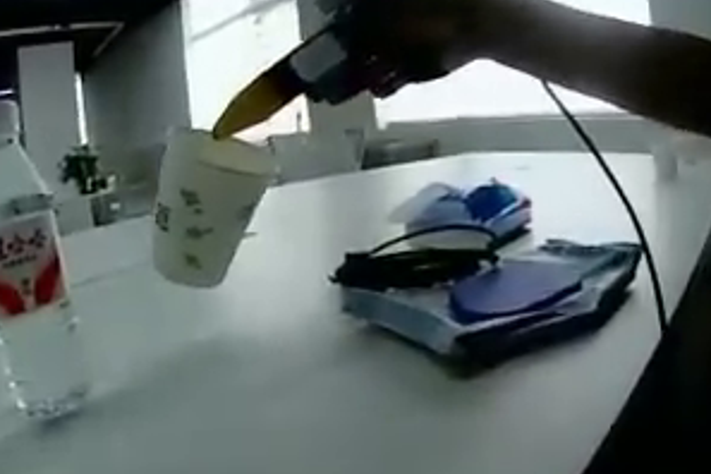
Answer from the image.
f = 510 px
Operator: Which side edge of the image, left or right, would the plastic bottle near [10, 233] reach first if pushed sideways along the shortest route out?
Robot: Left
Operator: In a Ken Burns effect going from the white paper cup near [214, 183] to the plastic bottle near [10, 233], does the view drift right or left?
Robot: Left
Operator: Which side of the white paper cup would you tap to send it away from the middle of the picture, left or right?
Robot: Right
